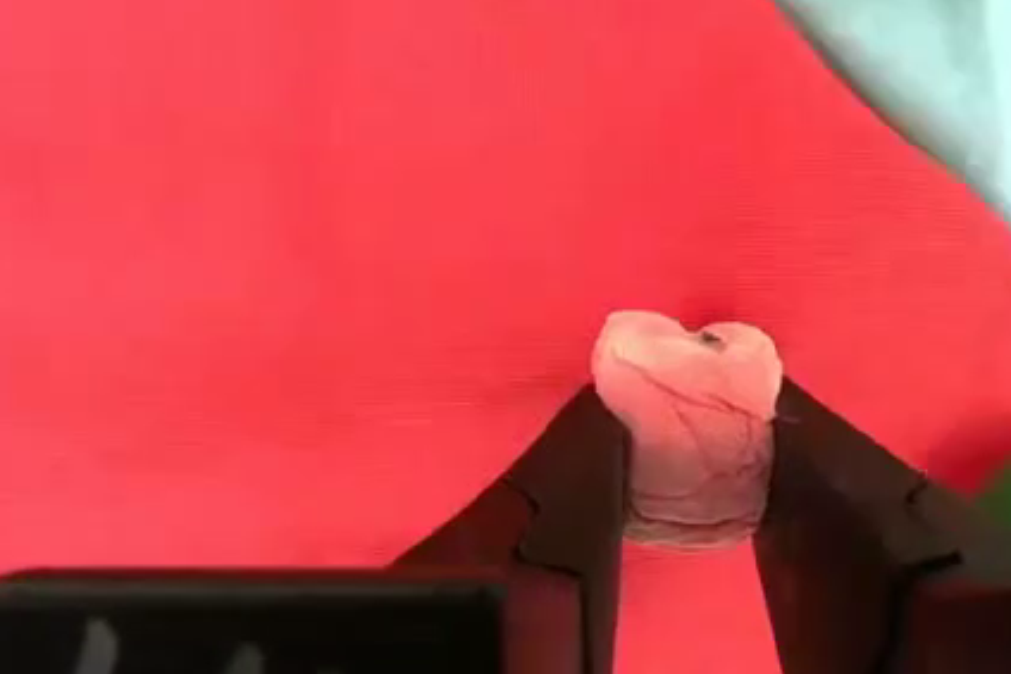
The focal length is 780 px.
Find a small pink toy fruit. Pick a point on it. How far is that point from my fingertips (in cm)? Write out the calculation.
Where the fingertips would meet: pixel (662, 412), depth: about 11.0 cm
Small pink toy fruit: pixel (685, 408), depth: about 9.1 cm
Forward = object depth - fingertip depth = 9.1 - 11.0 = -1.9 cm
Right of the fingertips: about 0.1 cm
Down from the fingertips: about -0.4 cm
Total distance = sqrt(forward^2 + right^2 + down^2) = sqrt((-1.9)^2 + 0.1^2 + (-0.4)^2) = 1.9 cm
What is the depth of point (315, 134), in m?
0.12
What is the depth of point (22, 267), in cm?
11.8
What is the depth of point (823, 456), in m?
0.08
